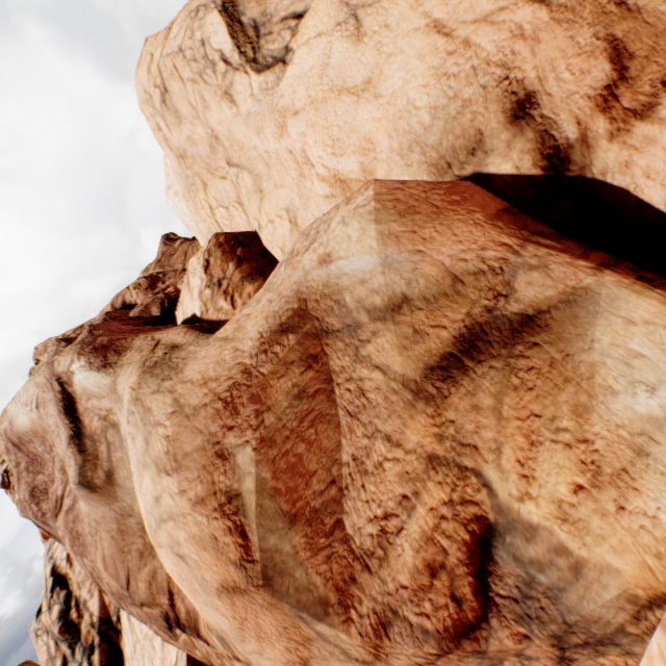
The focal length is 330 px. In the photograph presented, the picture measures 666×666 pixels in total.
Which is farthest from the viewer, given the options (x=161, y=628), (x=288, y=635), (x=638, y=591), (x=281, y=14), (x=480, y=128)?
(x=281, y=14)

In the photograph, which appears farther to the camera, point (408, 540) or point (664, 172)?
point (664, 172)

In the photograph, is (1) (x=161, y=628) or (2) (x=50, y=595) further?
(2) (x=50, y=595)

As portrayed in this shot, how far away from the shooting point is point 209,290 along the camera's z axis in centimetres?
859

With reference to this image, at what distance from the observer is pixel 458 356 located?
3.74 m

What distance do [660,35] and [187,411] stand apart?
23.7 feet

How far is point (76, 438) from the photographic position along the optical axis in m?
7.07

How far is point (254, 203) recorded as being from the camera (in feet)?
27.9

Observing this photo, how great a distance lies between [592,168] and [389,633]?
5.84 meters

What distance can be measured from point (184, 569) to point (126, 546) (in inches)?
129

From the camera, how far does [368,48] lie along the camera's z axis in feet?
20.6

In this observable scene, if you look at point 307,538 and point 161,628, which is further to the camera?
point 161,628

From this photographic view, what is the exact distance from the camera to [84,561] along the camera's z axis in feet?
28.2

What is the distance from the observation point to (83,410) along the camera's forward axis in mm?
6922

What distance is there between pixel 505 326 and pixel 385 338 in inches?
51.5

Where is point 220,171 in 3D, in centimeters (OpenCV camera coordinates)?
(-348, -499, 1027)

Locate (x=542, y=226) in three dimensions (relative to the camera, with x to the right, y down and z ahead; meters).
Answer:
(2.43, -1.24, 3.86)

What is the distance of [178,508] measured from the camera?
421 centimetres

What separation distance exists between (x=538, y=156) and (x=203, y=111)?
28.6ft

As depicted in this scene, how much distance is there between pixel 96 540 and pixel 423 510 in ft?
27.1

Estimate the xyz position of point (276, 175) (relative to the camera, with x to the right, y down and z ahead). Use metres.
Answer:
(-1.26, -3.52, 7.43)

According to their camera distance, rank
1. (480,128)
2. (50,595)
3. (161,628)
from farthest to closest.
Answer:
(50,595)
(161,628)
(480,128)

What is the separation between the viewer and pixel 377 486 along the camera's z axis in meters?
3.83
